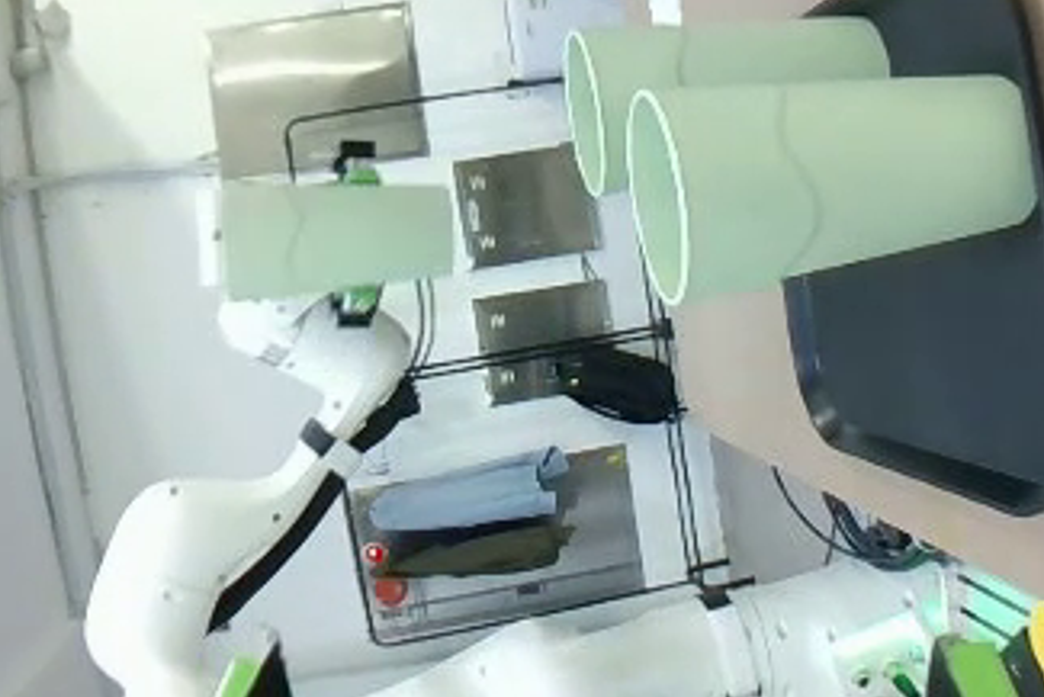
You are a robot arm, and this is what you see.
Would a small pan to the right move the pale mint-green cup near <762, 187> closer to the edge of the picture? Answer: no
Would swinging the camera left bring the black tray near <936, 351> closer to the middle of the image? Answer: no
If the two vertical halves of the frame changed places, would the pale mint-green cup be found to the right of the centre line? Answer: no
